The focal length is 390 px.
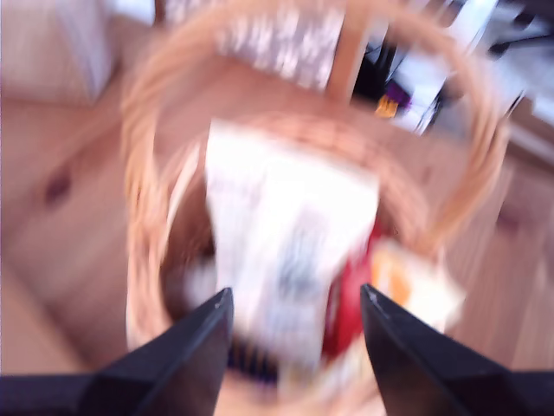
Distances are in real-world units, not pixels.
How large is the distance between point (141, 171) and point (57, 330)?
0.192m

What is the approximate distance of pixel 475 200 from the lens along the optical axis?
0.184 metres

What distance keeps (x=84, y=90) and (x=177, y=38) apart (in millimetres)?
387

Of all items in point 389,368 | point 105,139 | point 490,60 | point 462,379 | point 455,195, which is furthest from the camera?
point 490,60

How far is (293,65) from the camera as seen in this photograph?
52.3cm

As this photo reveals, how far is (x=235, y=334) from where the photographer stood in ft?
0.710

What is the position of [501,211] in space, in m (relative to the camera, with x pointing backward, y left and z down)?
(-0.397, -0.220, -0.002)

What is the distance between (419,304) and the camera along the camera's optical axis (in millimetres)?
209

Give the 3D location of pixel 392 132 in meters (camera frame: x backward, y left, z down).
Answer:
(-0.458, -0.128, -0.094)

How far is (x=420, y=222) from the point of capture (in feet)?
0.790

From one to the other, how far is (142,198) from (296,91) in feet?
1.097

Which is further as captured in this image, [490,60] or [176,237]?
[490,60]

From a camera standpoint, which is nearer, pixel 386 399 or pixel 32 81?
pixel 386 399

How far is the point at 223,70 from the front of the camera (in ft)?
1.680

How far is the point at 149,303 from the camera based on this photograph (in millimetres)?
200

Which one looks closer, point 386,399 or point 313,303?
point 386,399

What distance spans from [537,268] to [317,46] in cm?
34.7

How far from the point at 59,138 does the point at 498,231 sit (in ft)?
1.527

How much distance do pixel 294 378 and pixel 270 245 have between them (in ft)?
0.233

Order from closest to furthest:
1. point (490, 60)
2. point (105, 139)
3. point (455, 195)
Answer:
point (455, 195) < point (105, 139) < point (490, 60)

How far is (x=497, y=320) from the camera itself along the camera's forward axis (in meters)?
0.329

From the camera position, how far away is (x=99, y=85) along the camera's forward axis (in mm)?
477

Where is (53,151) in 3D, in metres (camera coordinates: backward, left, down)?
(-0.417, 0.243, -0.065)
